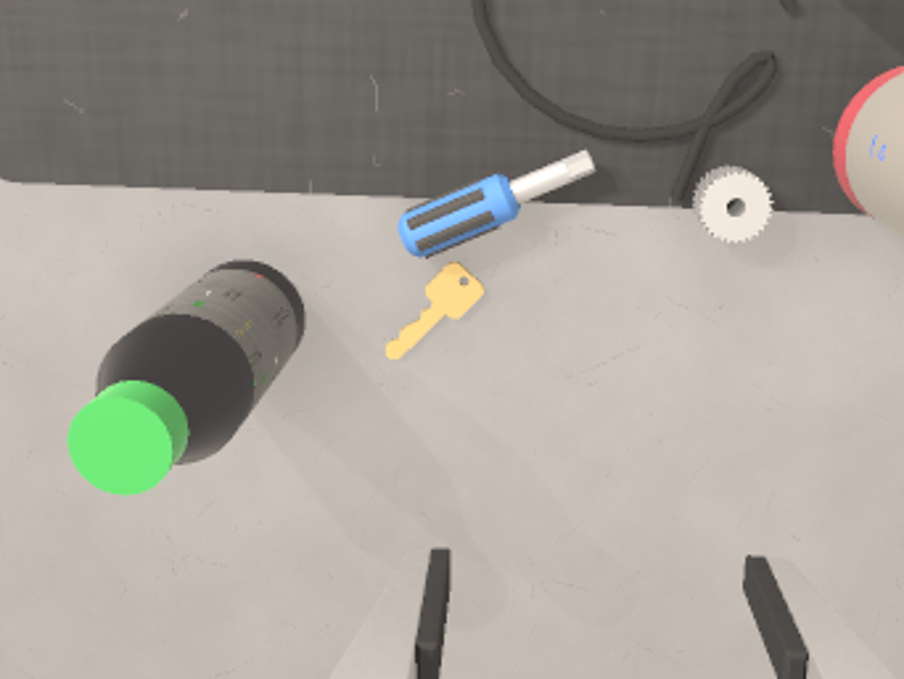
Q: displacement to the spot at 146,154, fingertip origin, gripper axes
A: 15.6cm to the left / 0.9cm up / 27.1cm forward.
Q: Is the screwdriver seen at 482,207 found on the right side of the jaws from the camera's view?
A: No.
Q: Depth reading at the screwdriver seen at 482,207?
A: 35.7cm.
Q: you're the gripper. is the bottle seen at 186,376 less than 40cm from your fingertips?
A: Yes.
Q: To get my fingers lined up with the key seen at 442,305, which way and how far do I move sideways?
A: 4.0cm to the left.
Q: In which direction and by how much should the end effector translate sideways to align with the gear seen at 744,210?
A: 7.5cm to the right.
